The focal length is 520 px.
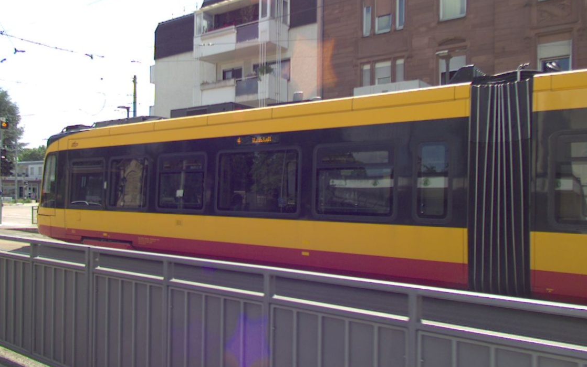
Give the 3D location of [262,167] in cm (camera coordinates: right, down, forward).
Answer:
(-73, -35, 1189)

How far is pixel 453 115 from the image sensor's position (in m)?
8.23

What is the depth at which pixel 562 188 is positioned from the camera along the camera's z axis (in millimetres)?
7434

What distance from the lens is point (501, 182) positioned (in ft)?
25.9

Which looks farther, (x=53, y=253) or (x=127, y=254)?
(x=53, y=253)

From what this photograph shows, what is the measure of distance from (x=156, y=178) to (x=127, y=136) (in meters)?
1.51

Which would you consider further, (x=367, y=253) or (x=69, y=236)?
(x=69, y=236)

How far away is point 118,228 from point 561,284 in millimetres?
9087

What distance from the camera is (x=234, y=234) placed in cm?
1034

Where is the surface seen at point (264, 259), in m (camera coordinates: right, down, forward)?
(-0.57, 1.40, 9.94)

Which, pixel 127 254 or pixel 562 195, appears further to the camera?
pixel 127 254

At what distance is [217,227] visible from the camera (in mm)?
10556

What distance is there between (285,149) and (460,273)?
12.1ft

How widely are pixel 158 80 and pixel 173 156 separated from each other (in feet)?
76.4

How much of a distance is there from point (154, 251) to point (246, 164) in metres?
3.31

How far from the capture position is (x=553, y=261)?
748 centimetres

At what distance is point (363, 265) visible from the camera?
29.1 feet

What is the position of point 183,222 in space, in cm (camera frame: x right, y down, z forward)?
(-239, 81, 1109)

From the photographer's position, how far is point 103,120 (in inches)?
532

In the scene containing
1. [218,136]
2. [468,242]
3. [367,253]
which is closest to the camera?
[468,242]

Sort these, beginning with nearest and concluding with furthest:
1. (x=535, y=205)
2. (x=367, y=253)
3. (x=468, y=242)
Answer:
1. (x=535, y=205)
2. (x=468, y=242)
3. (x=367, y=253)

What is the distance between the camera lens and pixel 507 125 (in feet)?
26.1

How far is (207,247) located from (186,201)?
1.83m
